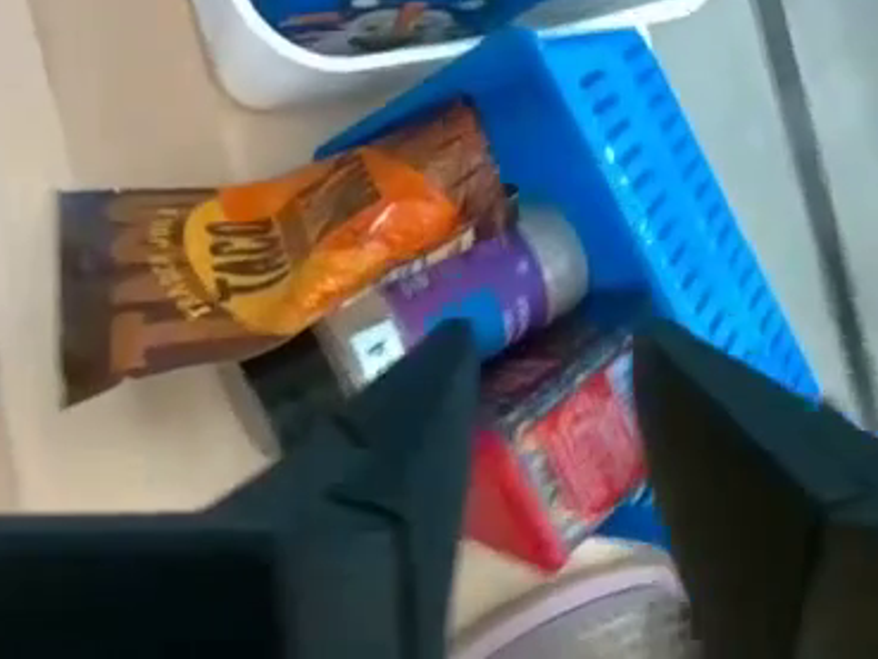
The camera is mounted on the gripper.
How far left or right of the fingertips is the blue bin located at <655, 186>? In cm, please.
right by 3.0
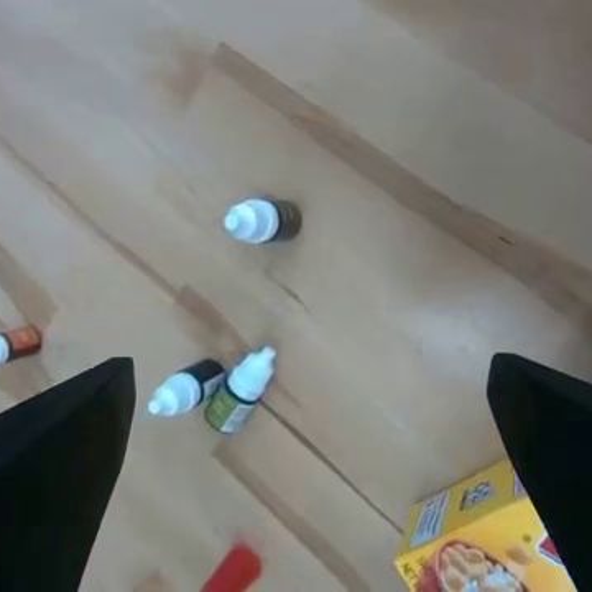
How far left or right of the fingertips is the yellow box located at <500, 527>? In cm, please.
right by 6.6
